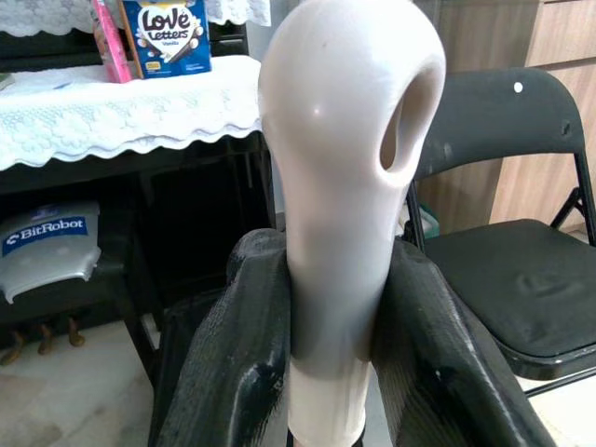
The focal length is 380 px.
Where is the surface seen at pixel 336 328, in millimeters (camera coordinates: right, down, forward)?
(7, 22, 76)

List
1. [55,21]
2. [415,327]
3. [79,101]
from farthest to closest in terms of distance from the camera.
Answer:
1. [55,21]
2. [79,101]
3. [415,327]

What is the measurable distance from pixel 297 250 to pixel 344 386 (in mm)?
40

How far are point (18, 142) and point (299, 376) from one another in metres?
0.727

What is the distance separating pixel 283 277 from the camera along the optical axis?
73 mm

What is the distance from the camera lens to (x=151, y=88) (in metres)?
0.665

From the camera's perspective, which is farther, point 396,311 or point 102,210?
point 102,210

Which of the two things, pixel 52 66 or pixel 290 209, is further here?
pixel 52 66

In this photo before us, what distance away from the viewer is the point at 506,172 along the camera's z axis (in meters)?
1.151

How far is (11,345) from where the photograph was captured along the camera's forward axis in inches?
42.94

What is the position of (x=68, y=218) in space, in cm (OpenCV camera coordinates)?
(-47.1, -0.5, 75.6)

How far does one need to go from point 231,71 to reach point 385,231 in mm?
752

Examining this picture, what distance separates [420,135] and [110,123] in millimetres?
702

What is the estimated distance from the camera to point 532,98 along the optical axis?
0.770m

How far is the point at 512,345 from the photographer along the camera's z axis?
0.579 metres

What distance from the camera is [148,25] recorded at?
66.9cm

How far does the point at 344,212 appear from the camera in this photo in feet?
0.206

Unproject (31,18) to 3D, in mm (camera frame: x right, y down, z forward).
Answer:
(-556, -415, 776)

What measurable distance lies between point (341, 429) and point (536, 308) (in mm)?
670

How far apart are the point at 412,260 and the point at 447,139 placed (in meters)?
0.717

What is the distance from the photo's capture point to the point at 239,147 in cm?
74.5

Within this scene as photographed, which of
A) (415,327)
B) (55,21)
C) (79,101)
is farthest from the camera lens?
(55,21)

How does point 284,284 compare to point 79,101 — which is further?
point 79,101
